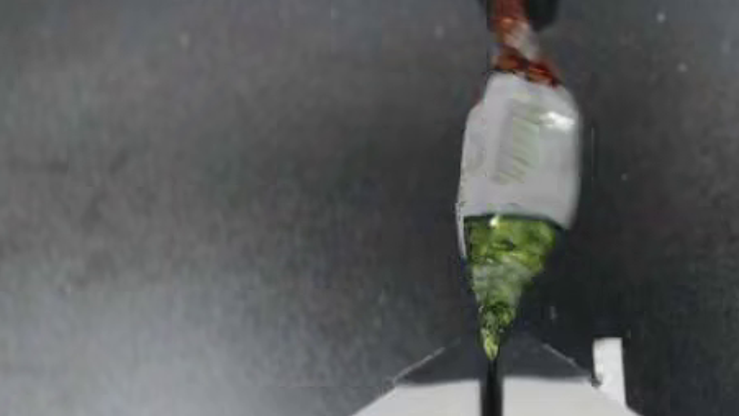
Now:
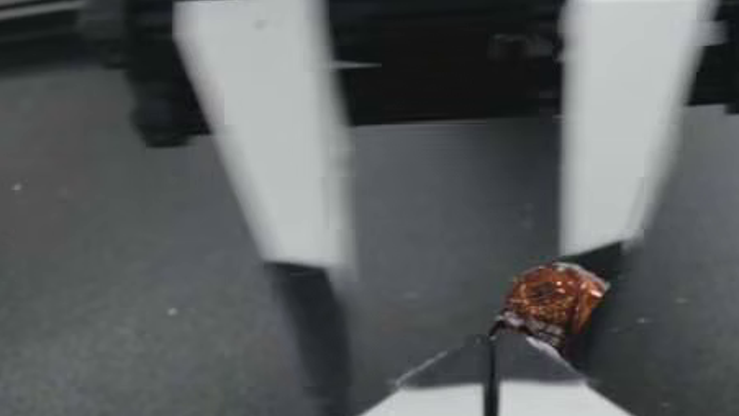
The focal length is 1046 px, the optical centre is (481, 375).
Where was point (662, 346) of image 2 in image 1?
[698, 98]
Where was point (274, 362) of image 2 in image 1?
[296, 102]
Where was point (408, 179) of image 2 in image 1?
out of view
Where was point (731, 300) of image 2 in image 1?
out of view
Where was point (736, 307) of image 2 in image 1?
out of view
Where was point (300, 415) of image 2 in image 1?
[326, 159]
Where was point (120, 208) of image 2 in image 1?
out of view
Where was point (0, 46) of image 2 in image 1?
out of view
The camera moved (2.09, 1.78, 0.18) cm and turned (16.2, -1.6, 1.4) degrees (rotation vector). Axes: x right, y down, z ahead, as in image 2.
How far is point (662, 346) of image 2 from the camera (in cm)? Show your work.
Match in image 1: (698, 98)
Lens distortion: small
With the camera's turn undone = (698, 98) rotated by (-16.2, 1.6, -1.4) degrees = (718, 394)
Parallax in x = 718 - 662 = 56 px
Pixels from centre = 718 - 481 = 237 px
Depth = (focal length * move right - pixels from centre * move ahead) / parallax = (1046 * 2.09 - 237 * 0.18) / 56 = (2186.14 - 42.66) / 56 = 2143.48 / 56 = 38.3 cm
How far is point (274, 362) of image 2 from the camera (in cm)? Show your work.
Match in image 1: (296, 102)
Lens distortion: small
With the camera's turn undone = (296, 102) rotated by (-16.2, 1.6, -1.4) degrees = (329, 408)
Parallax in x = 329 - 274 = 55 px
Pixels from centre = 329 - 481 = -152 px
Depth = (focal length * move right - pixels from centre * move ahead) / parallax = (1046 * 2.09 - (-152) * 0.18) / 55 = (2186.14 - (-27.36)) / 55 = 2213.5 / 55 = 40.2 cm
